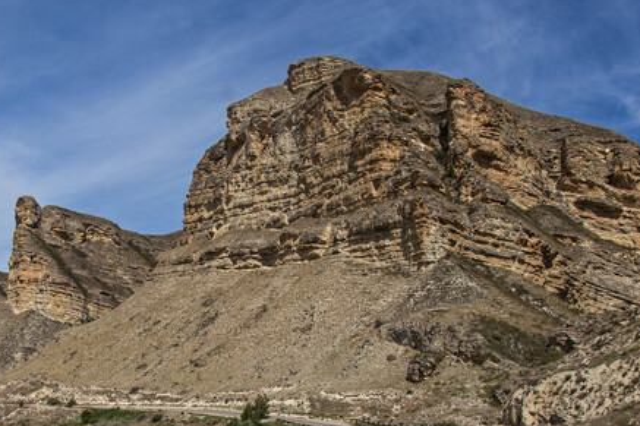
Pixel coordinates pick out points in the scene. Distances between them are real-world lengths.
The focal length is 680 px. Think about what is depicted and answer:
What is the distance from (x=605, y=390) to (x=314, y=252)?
4679 centimetres

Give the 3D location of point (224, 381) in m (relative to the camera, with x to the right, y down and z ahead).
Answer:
(-8.71, 15.41, 61.11)

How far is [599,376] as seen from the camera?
29854 millimetres

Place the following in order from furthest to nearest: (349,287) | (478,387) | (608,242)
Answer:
(608,242)
(349,287)
(478,387)

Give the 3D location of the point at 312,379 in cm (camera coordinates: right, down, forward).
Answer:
(-69, 1366, 5557)

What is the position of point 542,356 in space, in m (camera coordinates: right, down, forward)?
(16.13, 10.70, 52.78)

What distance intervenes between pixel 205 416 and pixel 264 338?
21243 mm

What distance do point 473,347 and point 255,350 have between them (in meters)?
21.7

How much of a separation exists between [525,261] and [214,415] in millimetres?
37103

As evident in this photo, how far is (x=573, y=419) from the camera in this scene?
29.7m

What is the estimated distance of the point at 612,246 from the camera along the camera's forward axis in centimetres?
8423

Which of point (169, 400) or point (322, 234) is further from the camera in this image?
point (322, 234)

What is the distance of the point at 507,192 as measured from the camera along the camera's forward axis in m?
81.9

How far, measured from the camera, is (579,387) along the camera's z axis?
101ft

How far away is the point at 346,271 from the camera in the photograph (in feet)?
227

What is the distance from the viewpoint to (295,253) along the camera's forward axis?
249 feet

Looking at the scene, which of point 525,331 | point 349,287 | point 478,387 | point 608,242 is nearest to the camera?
point 478,387

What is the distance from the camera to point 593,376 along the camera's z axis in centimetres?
3021

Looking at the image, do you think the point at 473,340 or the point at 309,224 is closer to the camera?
the point at 473,340

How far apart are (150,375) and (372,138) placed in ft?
115

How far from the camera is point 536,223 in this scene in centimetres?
7962

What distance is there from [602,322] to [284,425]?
17246mm

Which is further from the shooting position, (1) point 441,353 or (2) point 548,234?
(2) point 548,234
